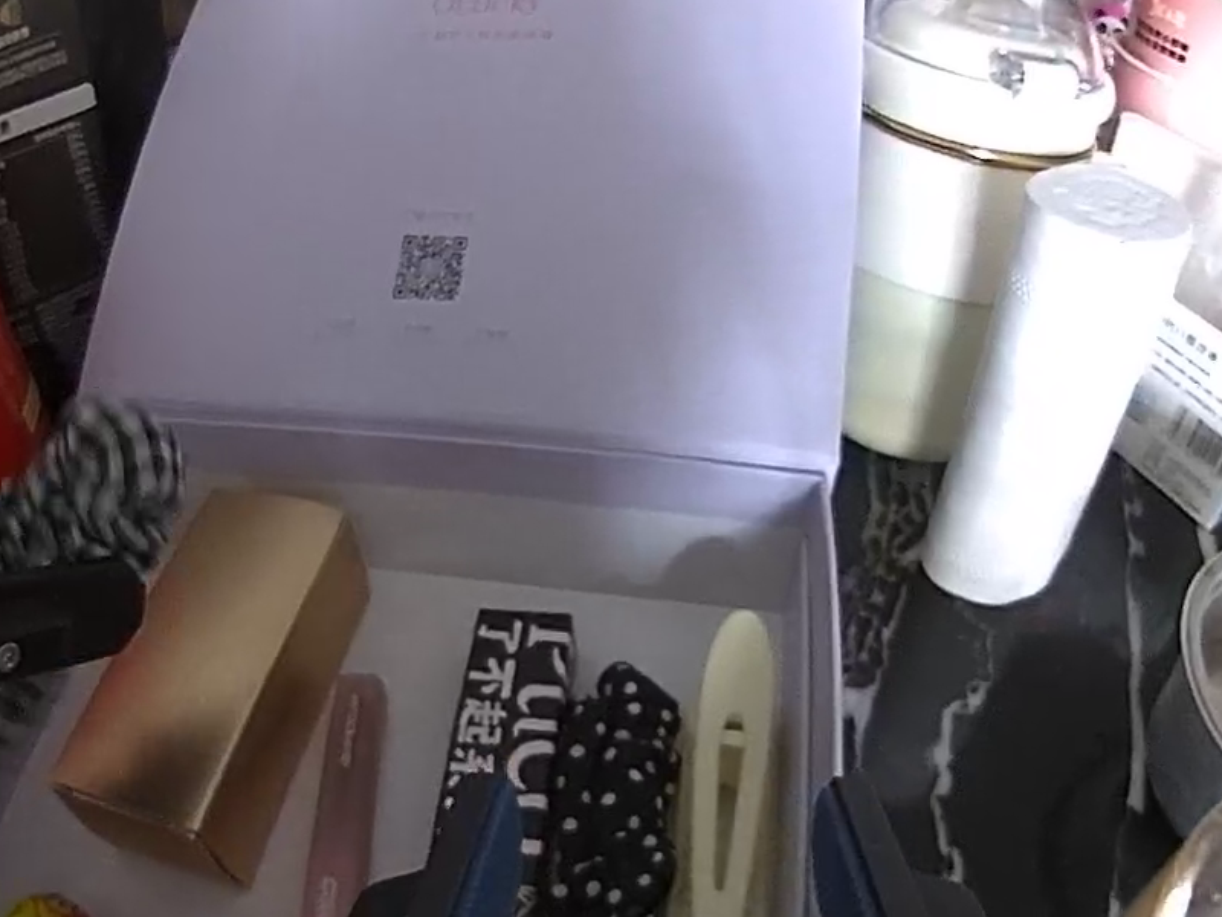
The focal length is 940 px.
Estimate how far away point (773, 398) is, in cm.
23.2
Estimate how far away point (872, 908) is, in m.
0.092
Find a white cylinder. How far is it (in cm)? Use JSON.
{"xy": [1054, 381], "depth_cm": 22.4}
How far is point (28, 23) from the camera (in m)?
0.210
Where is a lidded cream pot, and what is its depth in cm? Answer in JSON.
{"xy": [978, 197], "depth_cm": 24.0}
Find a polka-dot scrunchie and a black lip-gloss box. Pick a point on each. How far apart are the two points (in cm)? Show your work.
Polka-dot scrunchie: pixel (619, 855), depth ~ 19.5 cm
Black lip-gloss box: pixel (520, 686), depth ~ 22.8 cm
Difference in the image plane ~ 4.1 cm
Depth difference = 22.8 - 19.5 = 3.3 cm
Distance = sqrt(difference in the image plane**2 + depth difference**2) = sqrt(4.1**2 + 3.3**2) = 5.3 cm
